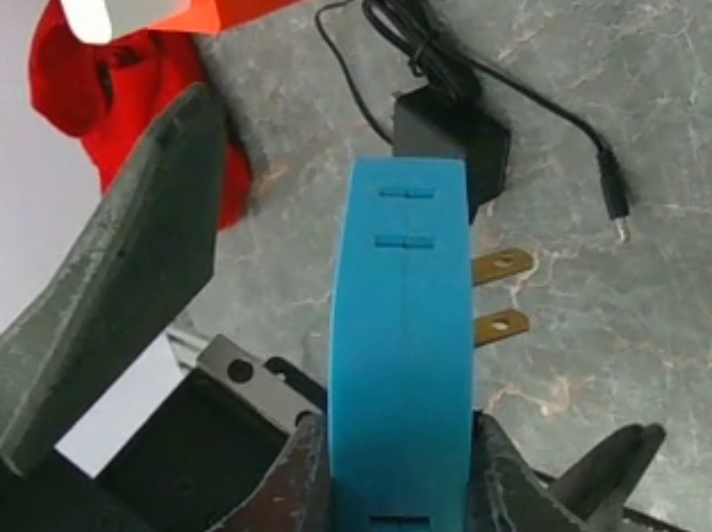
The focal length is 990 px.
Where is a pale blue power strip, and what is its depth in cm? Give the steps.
Position in the image: (403, 283)
Endpoints: (330, 412), (472, 412)
Size in the image = 472 − 330 = 142 px
Actual size ≈ 1.6 cm
Distance = focal length × actual size / size in the image = 990 × 1.6 / 142 = 11.2 cm
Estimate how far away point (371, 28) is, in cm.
46.2
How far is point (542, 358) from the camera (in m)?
0.471
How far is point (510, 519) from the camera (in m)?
0.100
